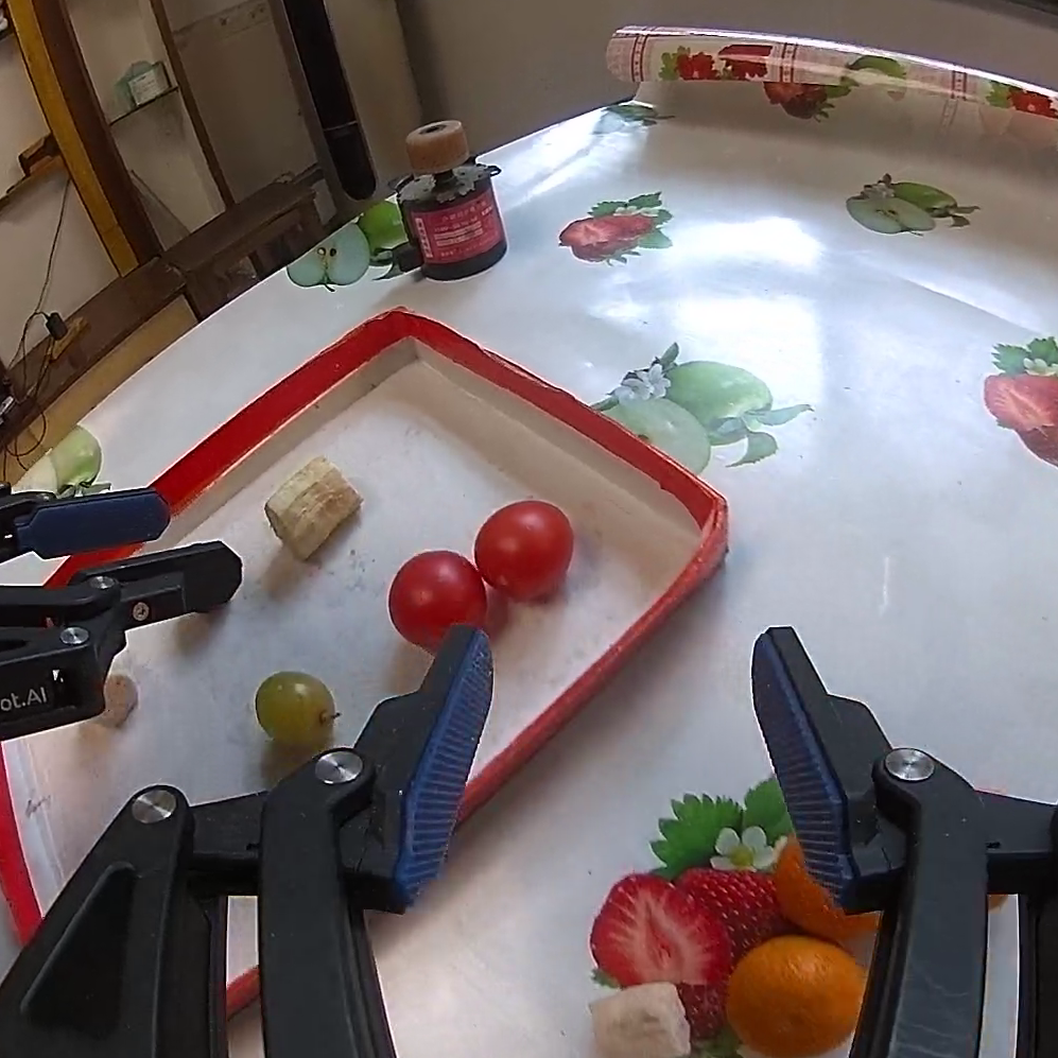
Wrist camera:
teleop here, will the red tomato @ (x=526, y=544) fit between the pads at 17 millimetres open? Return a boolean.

false

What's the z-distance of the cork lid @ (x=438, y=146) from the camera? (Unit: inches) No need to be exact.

I'd say 12 inches.

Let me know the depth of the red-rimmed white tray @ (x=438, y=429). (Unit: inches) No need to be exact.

Roughly 11 inches.

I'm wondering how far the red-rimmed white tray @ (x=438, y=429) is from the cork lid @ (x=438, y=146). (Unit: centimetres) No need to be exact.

Roughly 16 centimetres.

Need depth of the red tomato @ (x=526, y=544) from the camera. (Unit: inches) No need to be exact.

8 inches or so.

